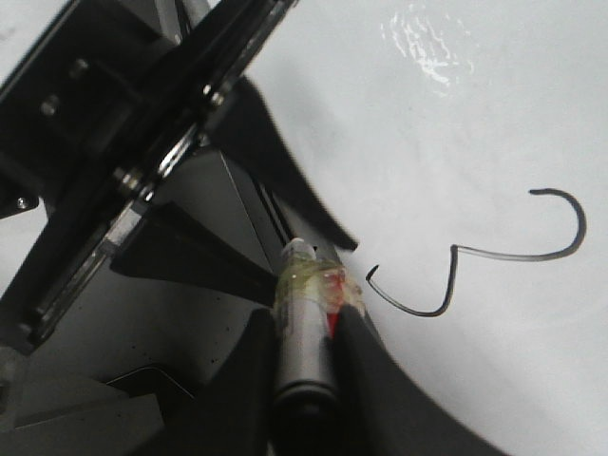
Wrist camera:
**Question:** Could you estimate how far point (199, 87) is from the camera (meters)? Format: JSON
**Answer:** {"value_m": 0.152}

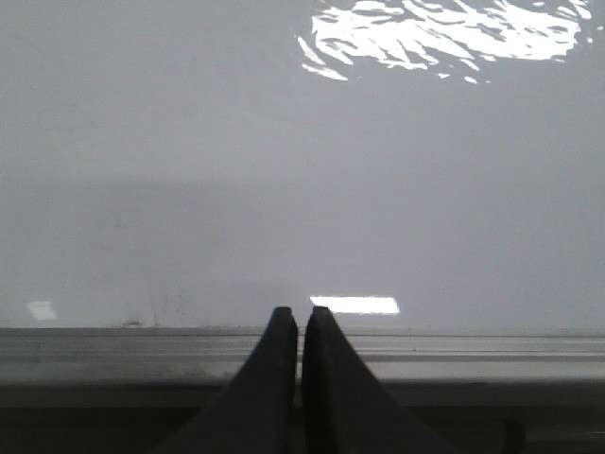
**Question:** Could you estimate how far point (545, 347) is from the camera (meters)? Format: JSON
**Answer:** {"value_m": 0.173}

